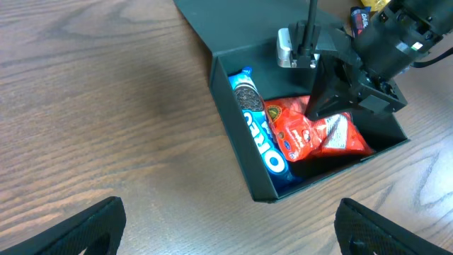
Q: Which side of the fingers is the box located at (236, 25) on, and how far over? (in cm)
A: 1.2 cm right.
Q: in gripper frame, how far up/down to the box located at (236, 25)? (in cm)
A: 6.0 cm up.
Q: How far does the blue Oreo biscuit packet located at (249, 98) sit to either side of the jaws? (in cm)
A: 2.8 cm right.
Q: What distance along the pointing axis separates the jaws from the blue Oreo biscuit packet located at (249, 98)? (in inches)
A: Around 8.8 in.
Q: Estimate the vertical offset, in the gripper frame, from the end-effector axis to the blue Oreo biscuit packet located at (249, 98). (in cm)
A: 2.8 cm down.
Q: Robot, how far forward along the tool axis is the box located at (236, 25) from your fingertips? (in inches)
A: Around 11.1 in.
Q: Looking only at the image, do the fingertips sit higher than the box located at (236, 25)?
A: No.
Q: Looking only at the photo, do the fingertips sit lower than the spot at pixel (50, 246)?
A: No.
